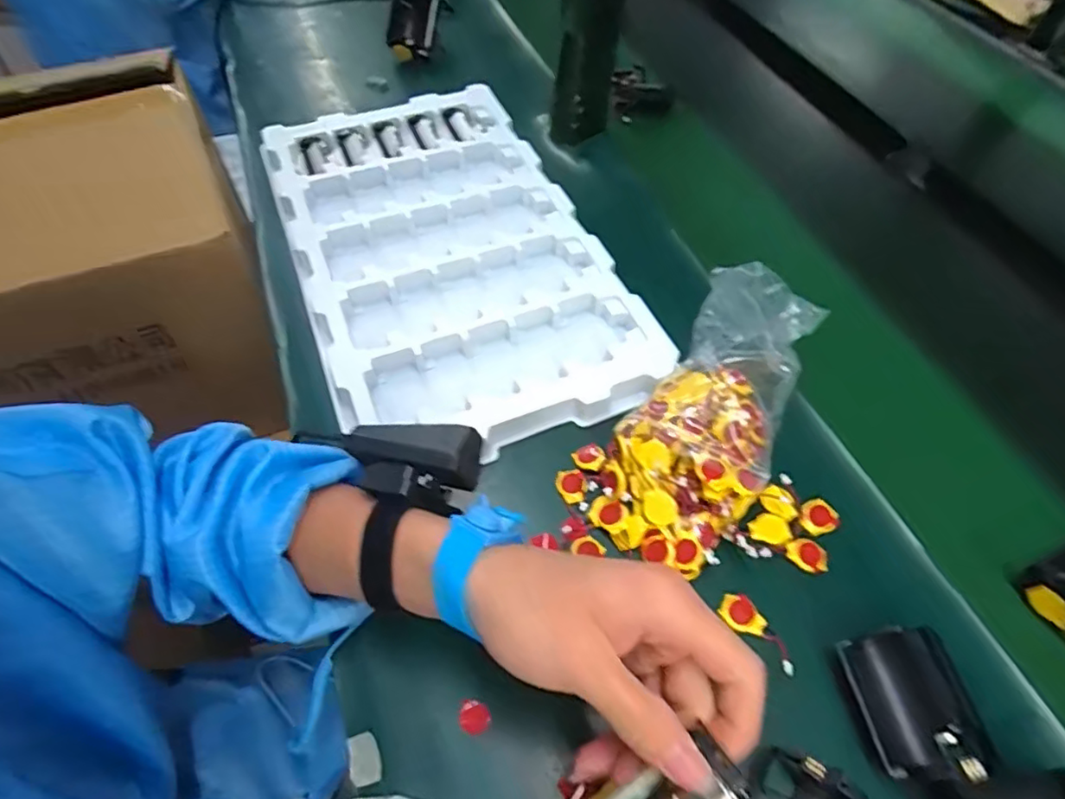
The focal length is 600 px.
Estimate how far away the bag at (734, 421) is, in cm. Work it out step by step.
Edges: (790, 287), (630, 548)
Actual size ≈ 20.7 cm
Size in the image = √((790 − 630)² + (548 − 287)²) = 306 px
Distance from the camera = focal length × actual size / size in the image = 600 × 20.7 / 306 = 40.6 cm
